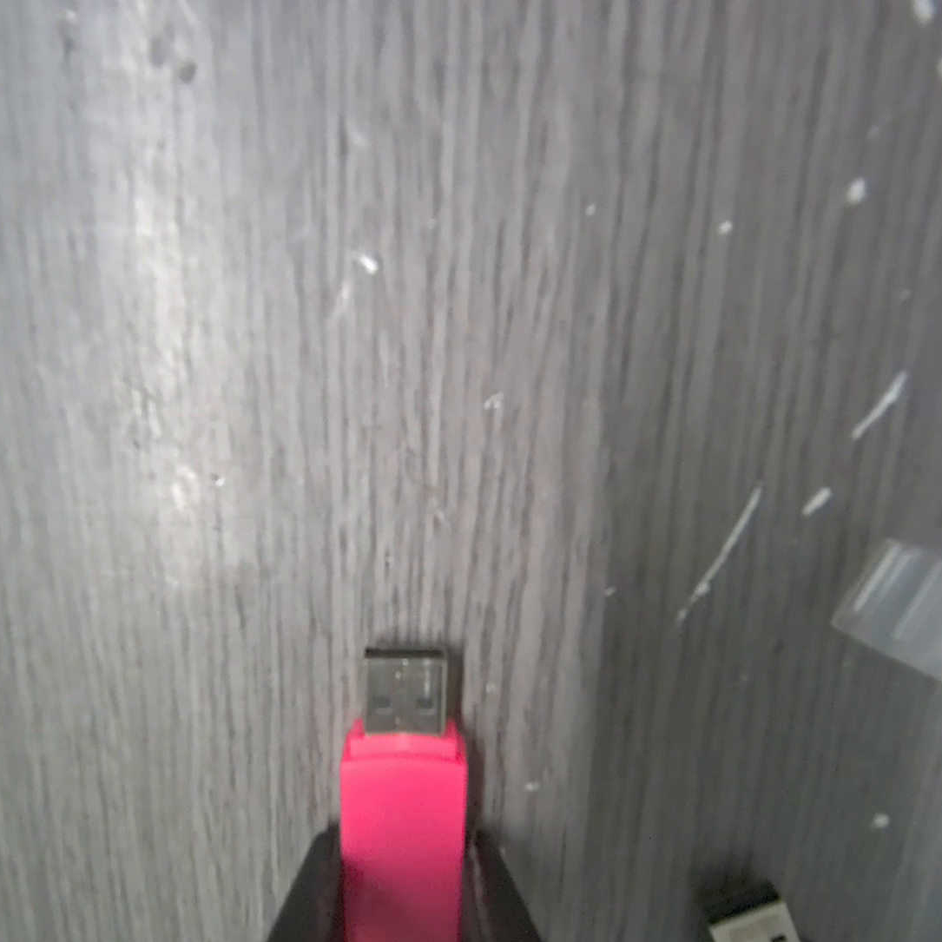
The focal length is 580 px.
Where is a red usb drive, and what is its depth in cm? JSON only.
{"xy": [403, 750], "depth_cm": 8.2}
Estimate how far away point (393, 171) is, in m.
0.07
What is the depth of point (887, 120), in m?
0.07
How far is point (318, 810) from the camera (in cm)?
9.1
